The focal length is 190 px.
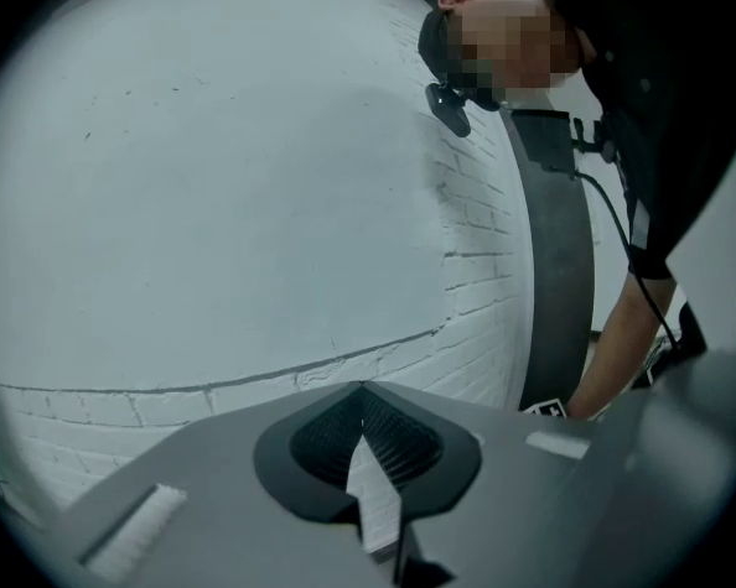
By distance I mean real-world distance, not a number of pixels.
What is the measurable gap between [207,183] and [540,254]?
861mm

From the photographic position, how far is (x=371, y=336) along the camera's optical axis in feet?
0.875

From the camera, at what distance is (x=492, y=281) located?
43.3 centimetres

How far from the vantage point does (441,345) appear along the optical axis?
1.129 ft

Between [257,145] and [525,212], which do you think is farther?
[525,212]

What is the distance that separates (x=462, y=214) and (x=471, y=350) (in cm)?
31.2

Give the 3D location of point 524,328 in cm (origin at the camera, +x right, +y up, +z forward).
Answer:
(59.4, -13.1, 58.1)

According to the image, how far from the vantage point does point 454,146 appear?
1.159ft

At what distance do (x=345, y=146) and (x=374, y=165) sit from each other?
5.3 centimetres

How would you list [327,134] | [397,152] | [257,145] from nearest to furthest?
[257,145] → [327,134] → [397,152]

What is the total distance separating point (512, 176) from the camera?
1.694ft

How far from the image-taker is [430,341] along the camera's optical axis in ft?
1.076

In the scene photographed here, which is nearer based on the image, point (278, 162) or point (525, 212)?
point (278, 162)

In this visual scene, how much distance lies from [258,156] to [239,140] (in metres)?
0.036

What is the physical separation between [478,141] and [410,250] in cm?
47.5

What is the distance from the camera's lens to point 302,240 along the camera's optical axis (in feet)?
0.705

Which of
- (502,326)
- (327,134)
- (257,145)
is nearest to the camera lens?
(257,145)

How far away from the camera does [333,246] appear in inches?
9.21

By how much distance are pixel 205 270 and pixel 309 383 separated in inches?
7.29

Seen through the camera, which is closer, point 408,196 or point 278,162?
point 278,162

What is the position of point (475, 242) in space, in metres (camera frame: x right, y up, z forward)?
(0.246, 0.120, 0.387)

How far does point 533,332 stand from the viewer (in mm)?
567

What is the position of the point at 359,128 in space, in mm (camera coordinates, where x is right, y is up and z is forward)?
(-13, 265, 240)
